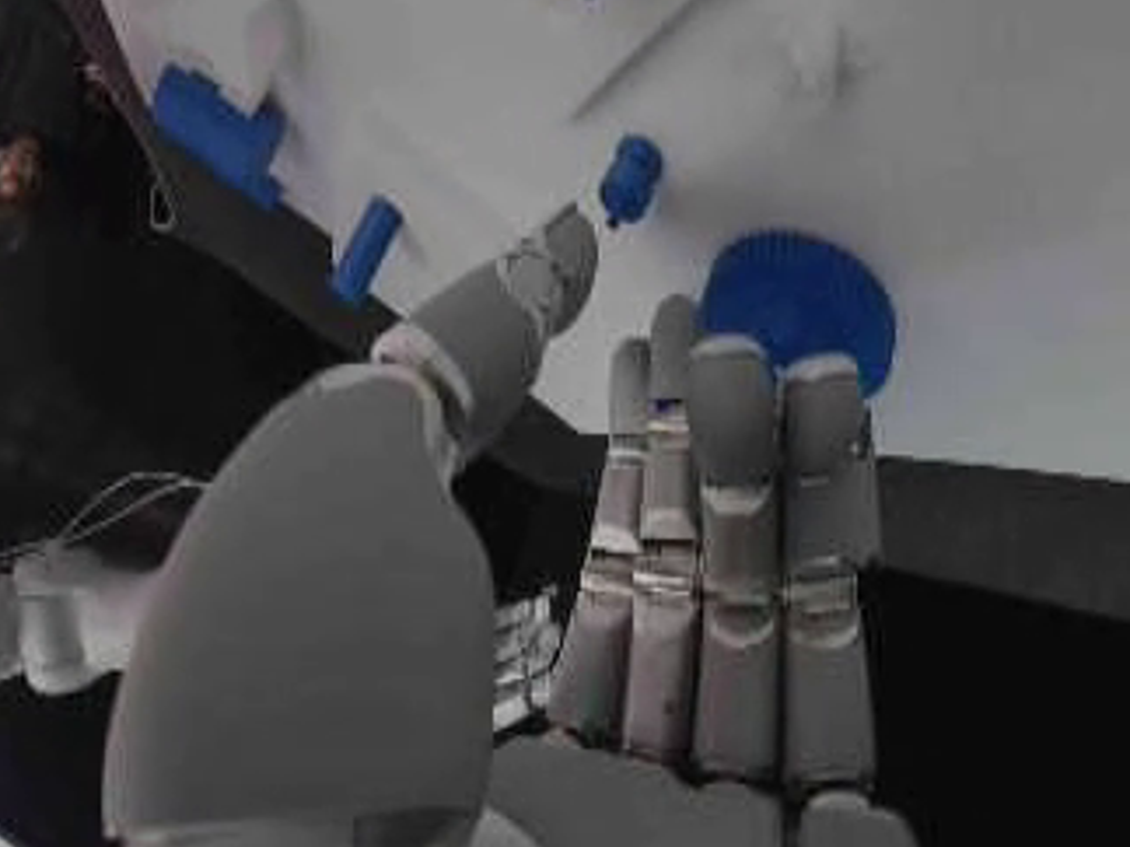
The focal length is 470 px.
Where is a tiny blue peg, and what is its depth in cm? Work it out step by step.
Location: (627, 173)
Opposite edges: (608, 226), (650, 141)
Span in the image = sqrt((650 - 608)^2 + (226 - 141)^2) = 95 px
True span ≈ 2.2 cm
Distance from the camera = focal length * true span / span in the image = 470 * 2.2 / 95 = 10.9 cm
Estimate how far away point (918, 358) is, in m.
0.113
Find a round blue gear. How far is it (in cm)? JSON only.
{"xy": [795, 292], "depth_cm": 10.8}
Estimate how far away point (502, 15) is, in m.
0.093
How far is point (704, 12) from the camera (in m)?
0.074
